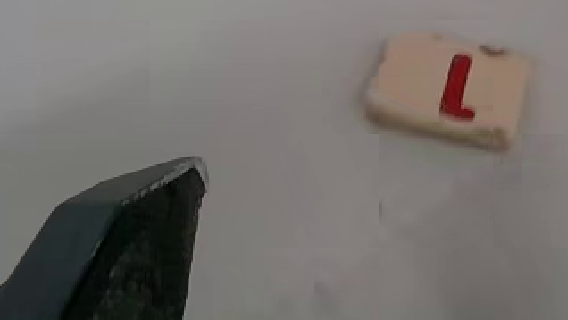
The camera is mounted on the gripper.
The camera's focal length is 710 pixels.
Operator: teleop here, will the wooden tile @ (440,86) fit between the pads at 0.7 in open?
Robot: No
